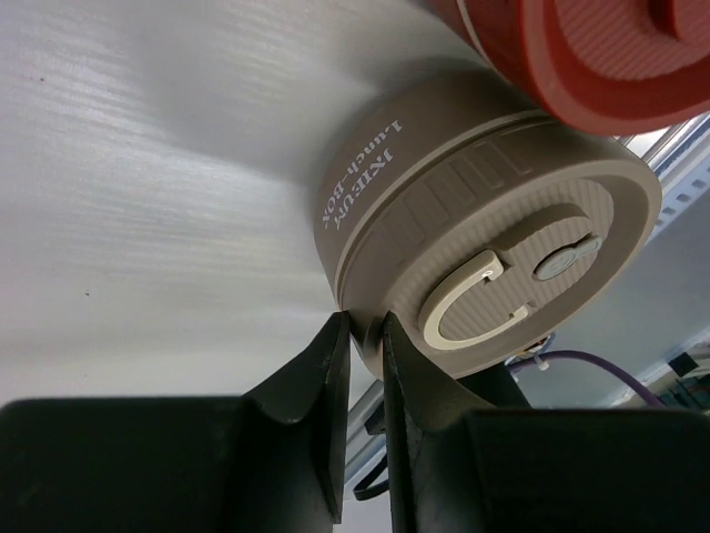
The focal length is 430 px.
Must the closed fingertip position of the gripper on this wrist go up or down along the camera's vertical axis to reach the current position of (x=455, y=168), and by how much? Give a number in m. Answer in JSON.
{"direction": "up", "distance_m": 0.047}

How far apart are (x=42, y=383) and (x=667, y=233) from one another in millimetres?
392

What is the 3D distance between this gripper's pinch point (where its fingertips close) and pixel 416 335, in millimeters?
21

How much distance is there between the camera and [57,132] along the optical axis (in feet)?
0.397

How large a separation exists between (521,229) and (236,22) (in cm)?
10.0

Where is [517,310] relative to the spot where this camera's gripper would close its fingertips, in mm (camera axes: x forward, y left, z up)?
(18, -60, 2)

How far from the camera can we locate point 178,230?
16.0 centimetres

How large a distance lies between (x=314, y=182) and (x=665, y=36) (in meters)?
0.113

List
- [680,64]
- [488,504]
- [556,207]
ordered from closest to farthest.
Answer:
[488,504] → [680,64] → [556,207]

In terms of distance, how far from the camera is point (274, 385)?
84 millimetres

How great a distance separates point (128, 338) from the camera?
0.633 ft

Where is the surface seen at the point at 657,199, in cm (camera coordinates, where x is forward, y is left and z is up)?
(13.7, -9.5, 2.2)

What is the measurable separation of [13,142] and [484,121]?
5.18 inches

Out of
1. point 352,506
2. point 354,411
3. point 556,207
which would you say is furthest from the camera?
point 352,506

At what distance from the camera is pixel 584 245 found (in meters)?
0.143

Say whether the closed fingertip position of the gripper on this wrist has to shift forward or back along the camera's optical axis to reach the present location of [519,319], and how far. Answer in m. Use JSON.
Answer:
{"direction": "forward", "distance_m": 0.023}

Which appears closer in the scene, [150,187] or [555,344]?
[150,187]

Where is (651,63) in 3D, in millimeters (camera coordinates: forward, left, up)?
(101, -69, 48)

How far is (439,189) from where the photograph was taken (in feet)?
0.393

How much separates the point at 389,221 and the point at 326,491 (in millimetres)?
74

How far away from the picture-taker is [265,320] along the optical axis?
0.721ft

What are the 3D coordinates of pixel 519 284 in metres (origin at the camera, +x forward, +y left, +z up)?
(0.150, -0.055, -0.006)

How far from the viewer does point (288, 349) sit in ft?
0.810

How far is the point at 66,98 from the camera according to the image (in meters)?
0.115

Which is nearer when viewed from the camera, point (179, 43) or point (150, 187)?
point (179, 43)

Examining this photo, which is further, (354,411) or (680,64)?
(354,411)

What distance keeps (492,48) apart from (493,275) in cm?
6.9
